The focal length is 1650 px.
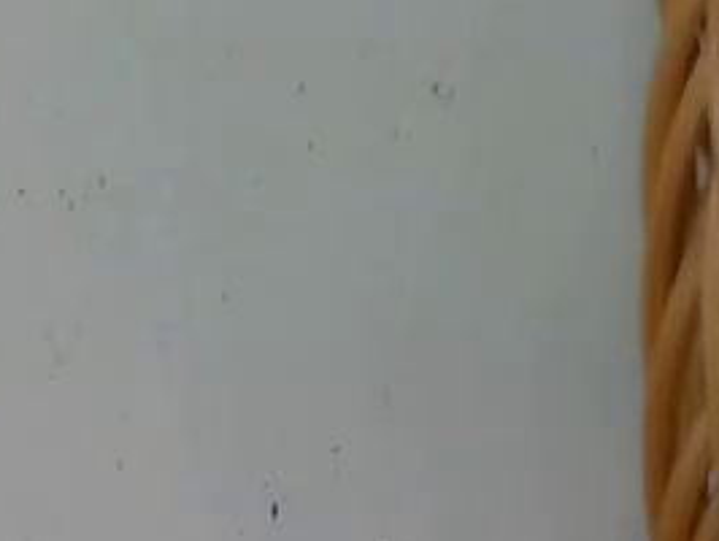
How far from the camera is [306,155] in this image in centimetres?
22.0

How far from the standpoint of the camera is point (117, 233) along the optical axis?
8.15 inches

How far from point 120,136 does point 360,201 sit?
36 mm

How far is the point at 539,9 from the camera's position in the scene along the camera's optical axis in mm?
241

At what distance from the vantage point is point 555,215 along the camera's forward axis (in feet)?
0.80

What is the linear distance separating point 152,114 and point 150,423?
0.04 metres

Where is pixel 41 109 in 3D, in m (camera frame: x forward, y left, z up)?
(0.201, 0.039, 0.020)

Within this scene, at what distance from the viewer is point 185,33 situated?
211 millimetres

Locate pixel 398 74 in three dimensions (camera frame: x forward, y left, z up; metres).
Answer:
(0.228, -0.005, 0.027)

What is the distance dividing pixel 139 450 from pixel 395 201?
0.163ft

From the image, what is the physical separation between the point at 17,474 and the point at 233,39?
0.06m

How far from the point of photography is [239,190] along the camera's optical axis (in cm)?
21.5

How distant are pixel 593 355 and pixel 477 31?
0.05m

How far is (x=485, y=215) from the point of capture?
0.24m

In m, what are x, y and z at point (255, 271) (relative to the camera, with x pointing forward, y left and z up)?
(0.216, 0.014, 0.000)

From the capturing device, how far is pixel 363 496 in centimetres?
22.5

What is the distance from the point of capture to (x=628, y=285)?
251 millimetres
